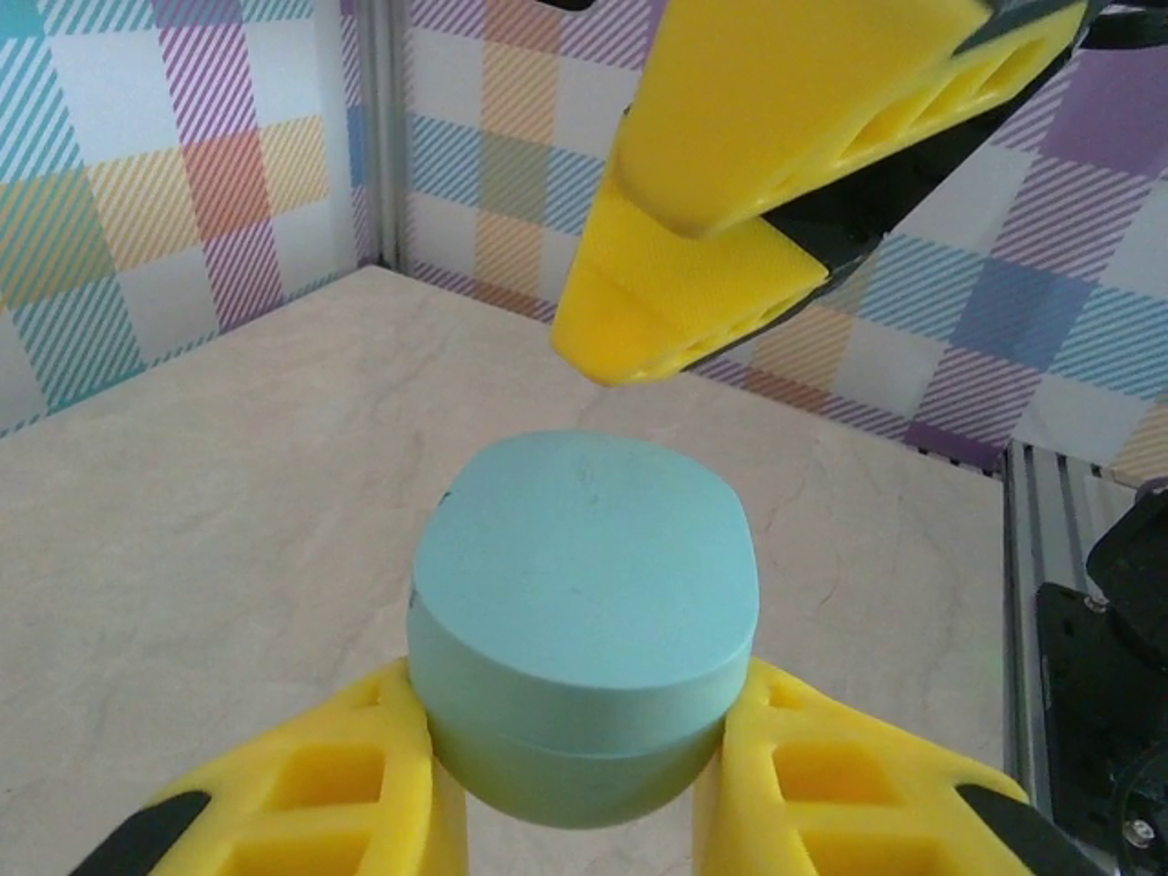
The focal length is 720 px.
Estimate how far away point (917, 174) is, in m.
0.149
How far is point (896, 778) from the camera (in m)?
0.062
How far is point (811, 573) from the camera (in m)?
0.514
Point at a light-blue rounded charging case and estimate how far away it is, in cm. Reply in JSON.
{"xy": [586, 597], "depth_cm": 7.0}
